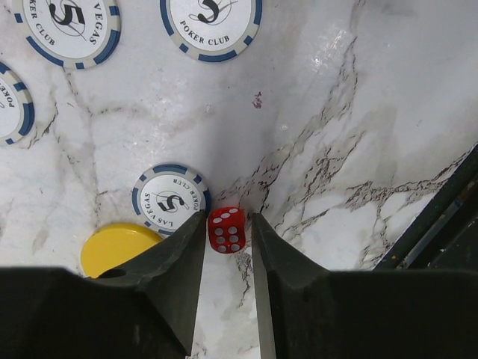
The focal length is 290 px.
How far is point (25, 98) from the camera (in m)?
0.127
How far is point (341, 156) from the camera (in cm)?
14.4
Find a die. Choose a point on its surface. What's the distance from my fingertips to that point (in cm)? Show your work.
Where the fingertips would meet: at (228, 220), depth ~ 14.9 cm
Die: at (226, 221), depth ~ 14.3 cm
Forward = object depth - fingertip depth = 14.3 - 14.9 = -0.6 cm
Right of the fingertips ~ -0.1 cm
Down from the fingertips ~ 0.0 cm
Total distance = sqrt(forward**2 + right**2 + down**2) = sqrt((-0.6)**2 + (-0.1)**2 + 0.0**2) = 0.6 cm
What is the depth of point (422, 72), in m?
0.128
